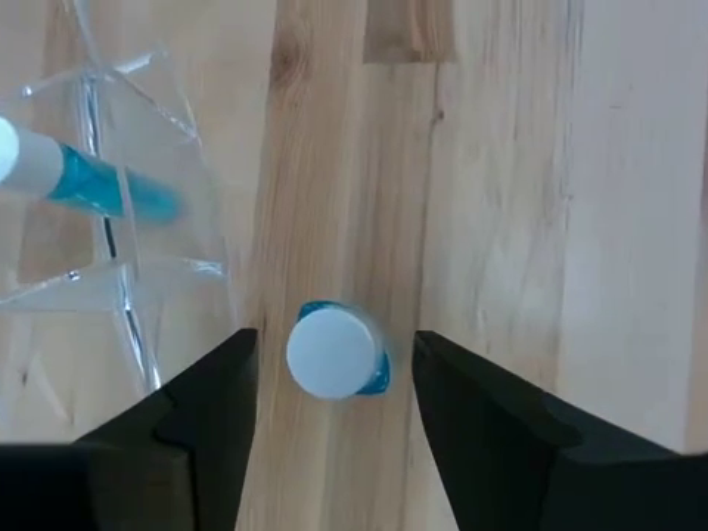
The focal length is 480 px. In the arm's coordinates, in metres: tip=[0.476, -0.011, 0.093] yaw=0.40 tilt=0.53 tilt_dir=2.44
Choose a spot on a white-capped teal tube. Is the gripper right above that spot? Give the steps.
White-capped teal tube: pixel (334, 354)
Spot straight below the gripper: (340, 345)
Gap right in the image ≈ -0.001 m
Gap up in the image ≈ -0.002 m
Image right, in the arm's axes = (cos(yaw), sin(yaw)) = (cos(0.40), sin(0.40)) = (0.921, 0.389)
Image up, in the arm's axes = (-sin(yaw), cos(yaw)) = (-0.389, 0.921)
Move = gap right × image right + gap up × image up = -0.001 × (0.921, 0.389) + (-0.002) × (-0.389, 0.921) = (0.000, -0.002) m
New position = tip + move = (0.476, -0.011) + (0.000, -0.002) = (0.476, -0.013) m
Distance to move = √(0.000² + (-0.002)²) = 0.002 m
Lined up (within 0.02 m)? 0.002 < 0.02, so yes
